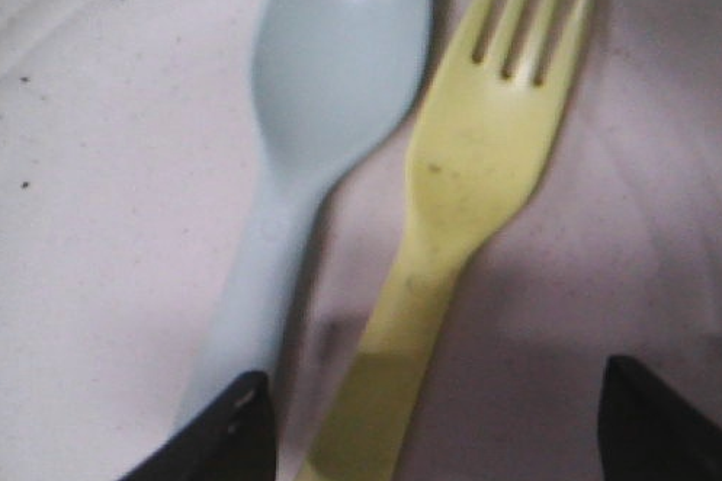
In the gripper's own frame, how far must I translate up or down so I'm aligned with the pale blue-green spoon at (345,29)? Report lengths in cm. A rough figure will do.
up 6 cm
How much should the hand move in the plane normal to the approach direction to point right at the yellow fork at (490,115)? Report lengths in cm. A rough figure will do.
right 1 cm, then up 4 cm
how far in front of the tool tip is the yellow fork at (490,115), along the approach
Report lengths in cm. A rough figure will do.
3 cm
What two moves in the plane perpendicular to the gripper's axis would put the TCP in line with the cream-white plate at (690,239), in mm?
right 44 mm, then up 22 mm
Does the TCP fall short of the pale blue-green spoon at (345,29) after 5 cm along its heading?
nope
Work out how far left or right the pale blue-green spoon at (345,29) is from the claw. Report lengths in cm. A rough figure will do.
left 2 cm
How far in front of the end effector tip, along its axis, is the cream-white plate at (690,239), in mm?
23 mm
